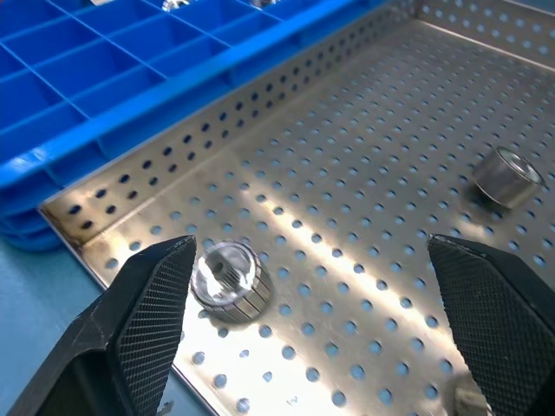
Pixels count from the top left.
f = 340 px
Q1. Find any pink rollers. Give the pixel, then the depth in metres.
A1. No pink rollers visible.

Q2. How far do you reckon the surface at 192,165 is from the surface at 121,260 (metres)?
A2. Approximately 0.083 m.

